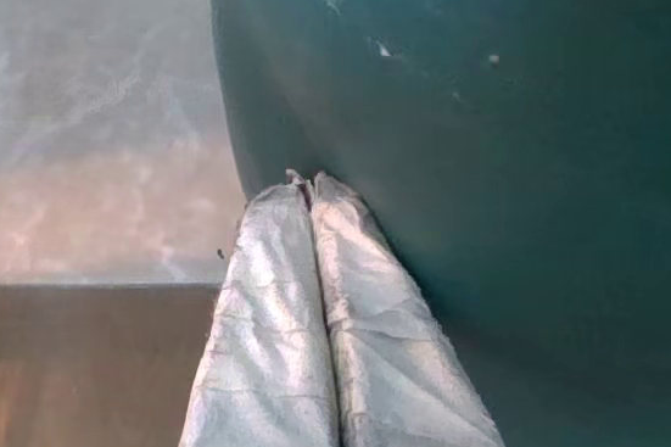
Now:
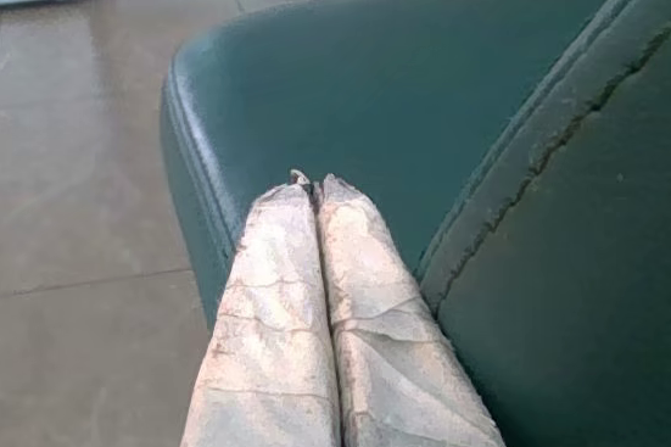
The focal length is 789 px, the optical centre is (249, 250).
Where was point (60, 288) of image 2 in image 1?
out of view
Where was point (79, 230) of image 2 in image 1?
out of view
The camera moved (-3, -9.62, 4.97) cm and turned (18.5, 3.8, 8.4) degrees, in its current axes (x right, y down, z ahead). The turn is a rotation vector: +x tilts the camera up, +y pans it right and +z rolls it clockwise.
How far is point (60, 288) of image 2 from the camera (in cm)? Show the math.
Same point in image 1: out of view, so can't triangulate
Estimated depth ~ 113.8 cm
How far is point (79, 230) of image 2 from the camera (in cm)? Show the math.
Same point in image 1: out of view, so can't triangulate
Estimated depth ~ 124.4 cm
